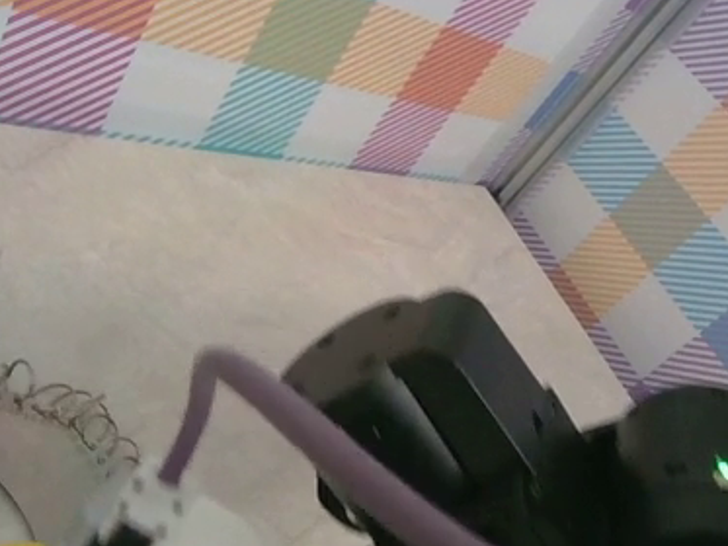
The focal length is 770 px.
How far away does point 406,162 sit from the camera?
2.805 feet

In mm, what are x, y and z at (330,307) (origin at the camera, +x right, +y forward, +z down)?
(-25, 620, 28)

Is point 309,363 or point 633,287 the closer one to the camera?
point 309,363

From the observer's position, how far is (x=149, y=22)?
1.894 ft

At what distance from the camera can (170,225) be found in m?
0.587

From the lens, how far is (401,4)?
670mm

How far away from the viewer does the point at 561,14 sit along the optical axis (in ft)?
2.550

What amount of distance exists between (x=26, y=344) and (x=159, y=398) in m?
0.080

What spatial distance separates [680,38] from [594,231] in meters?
0.236

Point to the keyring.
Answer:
[22, 402]

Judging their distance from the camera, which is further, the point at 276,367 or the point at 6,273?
the point at 276,367

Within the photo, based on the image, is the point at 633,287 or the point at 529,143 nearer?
the point at 633,287

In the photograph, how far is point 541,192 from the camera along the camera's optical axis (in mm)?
957

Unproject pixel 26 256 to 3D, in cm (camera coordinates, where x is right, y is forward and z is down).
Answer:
(-20.9, 49.8, -1.0)

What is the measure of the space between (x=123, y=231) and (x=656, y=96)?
1.966 feet

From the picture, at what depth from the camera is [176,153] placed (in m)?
0.650

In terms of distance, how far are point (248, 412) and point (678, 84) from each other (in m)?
0.608

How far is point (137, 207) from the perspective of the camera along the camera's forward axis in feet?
1.904
